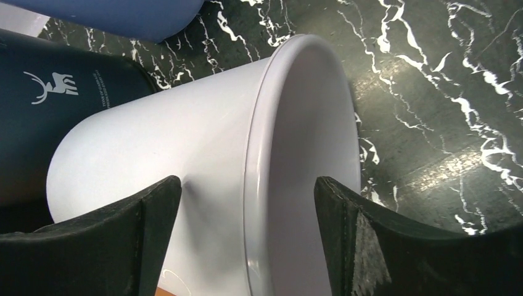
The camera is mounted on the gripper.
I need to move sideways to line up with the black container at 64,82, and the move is 22.3 cm left.
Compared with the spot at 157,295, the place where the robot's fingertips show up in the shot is higher.
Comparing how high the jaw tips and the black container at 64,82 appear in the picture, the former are lower.
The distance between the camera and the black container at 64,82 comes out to 31.4 cm.
